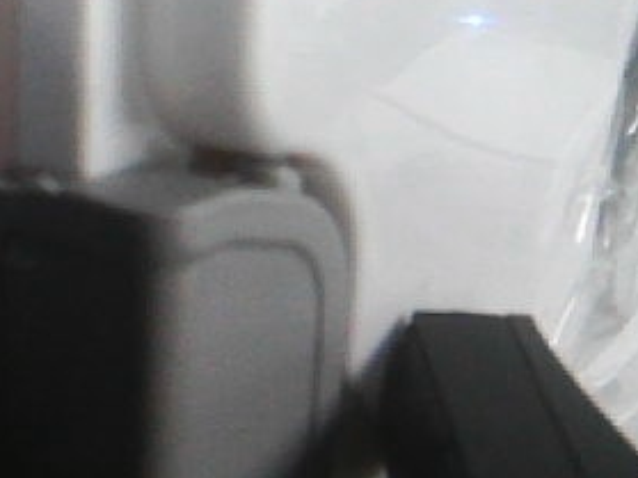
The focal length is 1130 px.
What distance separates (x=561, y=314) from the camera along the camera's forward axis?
0.178 m

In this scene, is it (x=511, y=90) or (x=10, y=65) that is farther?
(x=511, y=90)

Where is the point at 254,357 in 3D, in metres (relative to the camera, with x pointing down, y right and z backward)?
(0.010, -0.005, -0.095)

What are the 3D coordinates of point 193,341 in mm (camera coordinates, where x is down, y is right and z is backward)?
(8, -10, -88)

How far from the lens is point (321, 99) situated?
0.336 ft

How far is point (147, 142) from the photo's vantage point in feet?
0.319

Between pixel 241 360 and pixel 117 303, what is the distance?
1.4cm

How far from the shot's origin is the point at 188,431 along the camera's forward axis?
0.091 metres

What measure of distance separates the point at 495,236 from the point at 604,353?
0.083 m

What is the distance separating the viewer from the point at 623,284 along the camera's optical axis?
198mm

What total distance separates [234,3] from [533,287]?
0.269 ft

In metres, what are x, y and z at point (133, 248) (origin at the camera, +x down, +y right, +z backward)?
(0.001, -0.014, -0.082)

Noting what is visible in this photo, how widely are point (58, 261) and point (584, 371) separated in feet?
0.451

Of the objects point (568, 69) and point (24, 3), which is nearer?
point (24, 3)

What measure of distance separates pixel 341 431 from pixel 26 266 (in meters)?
0.039

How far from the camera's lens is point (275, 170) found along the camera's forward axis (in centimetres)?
9.9

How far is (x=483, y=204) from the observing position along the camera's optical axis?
12.9 cm

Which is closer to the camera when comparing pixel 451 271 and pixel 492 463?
pixel 492 463

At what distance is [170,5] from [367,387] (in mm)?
44

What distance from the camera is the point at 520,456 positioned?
0.293 feet

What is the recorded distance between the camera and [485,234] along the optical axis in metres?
0.132
